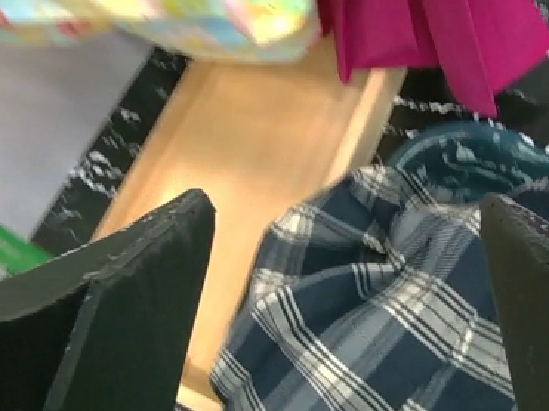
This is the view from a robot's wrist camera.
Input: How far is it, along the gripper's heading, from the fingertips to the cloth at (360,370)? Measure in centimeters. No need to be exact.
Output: 4 centimeters.
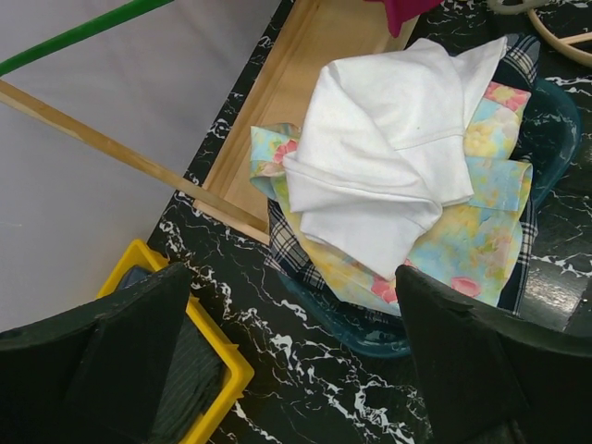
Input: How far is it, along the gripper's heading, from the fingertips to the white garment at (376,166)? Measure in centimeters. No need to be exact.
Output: 17 centimeters.
